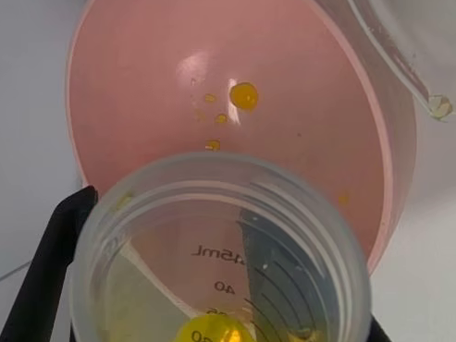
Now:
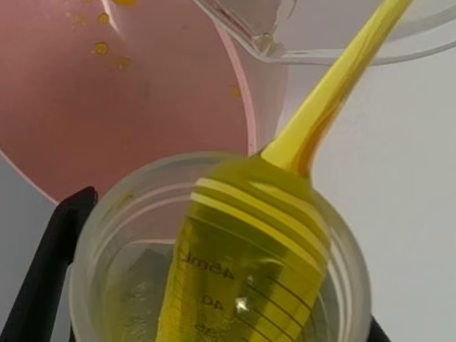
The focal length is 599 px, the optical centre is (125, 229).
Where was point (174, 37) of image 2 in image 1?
[287, 142]
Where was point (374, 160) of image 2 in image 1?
out of view
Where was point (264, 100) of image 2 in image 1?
[399, 185]
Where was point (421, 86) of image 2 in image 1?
out of view
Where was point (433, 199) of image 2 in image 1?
out of view
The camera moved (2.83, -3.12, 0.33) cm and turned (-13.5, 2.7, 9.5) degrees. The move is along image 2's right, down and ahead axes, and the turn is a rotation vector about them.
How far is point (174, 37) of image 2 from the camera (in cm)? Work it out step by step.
Match in image 1: (287, 142)
Lens distortion: small
With the camera's turn undone = (287, 142) rotated by (13.5, -2.7, -9.5) degrees = (238, -33)
Parallax in y = -33 - 37 = -70 px
Pixels from centre = -33 - 229 = -262 px
Depth = (focal length * move down - pixels from centre * move ahead) / parallax = (599 * (-3.12) - (-262) * 0.33) / (-70) = (-1868.88 - (-86.46)) / (-70) = -1782.42 / (-70) = 25.5 cm
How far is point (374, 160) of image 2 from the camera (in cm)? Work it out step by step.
Match in image 1: out of view, so can't triangulate
Estimated depth: about 25.5 cm
